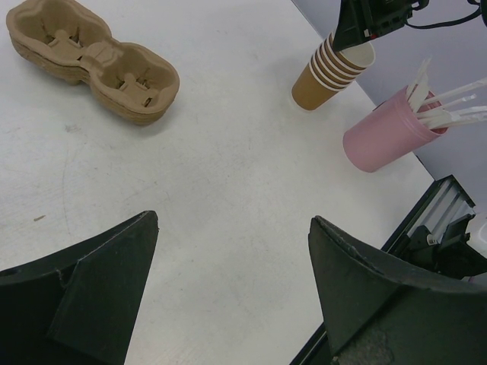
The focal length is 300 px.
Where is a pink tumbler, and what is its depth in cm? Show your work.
Location: (391, 132)
Opposite edges: (352, 163), (415, 116)
Apparent size = √((415 - 352)² + (163 - 116)²) = 79 px
Physical size ≈ 15.0 cm
Distance = focal length × physical size / apparent size = 300 × 15.0 / 79 = 57.0 cm
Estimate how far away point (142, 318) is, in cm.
35.8
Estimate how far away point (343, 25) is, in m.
0.421
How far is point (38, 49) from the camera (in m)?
0.360
